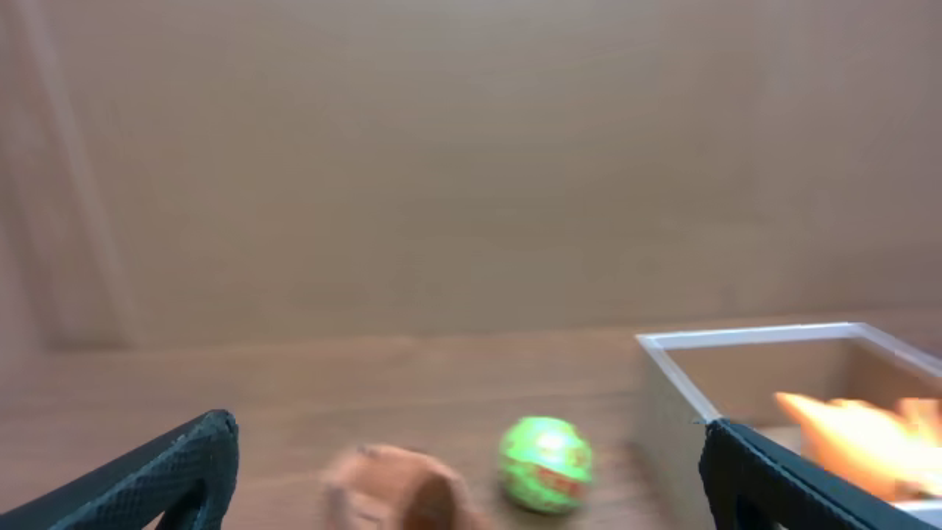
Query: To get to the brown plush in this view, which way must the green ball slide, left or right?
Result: left
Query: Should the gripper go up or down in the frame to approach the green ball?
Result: down
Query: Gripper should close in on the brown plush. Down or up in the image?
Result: down
